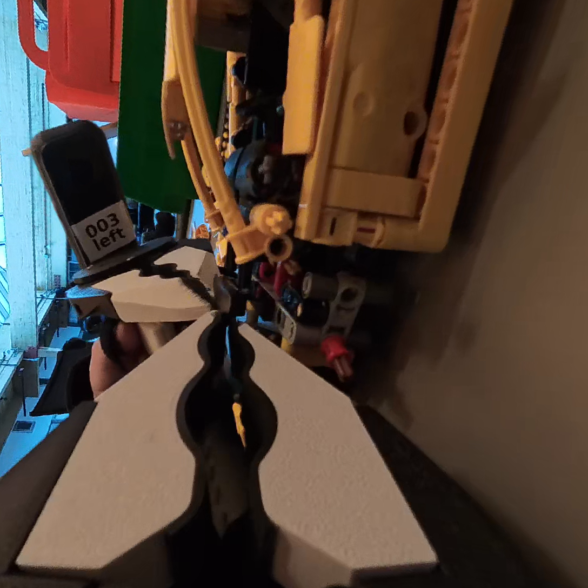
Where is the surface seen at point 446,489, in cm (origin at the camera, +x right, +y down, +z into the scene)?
(2.6, 3.5, 7.6)

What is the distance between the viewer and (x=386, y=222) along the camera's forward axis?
0.354ft

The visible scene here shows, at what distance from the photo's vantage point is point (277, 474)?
0.244 feet

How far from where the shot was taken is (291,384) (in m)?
0.100

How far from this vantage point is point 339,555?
0.200 ft

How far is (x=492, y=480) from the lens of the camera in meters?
0.097

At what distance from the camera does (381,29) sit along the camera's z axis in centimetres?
10.0

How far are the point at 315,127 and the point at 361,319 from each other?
0.064 meters

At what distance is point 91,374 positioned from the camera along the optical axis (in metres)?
0.279

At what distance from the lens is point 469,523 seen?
0.069 m

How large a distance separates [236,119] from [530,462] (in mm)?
135

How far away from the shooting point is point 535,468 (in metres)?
0.088

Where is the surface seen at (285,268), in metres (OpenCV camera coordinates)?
(-0.003, -0.006, 0.132)

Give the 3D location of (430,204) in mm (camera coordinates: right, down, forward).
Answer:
(29, -18, 108)
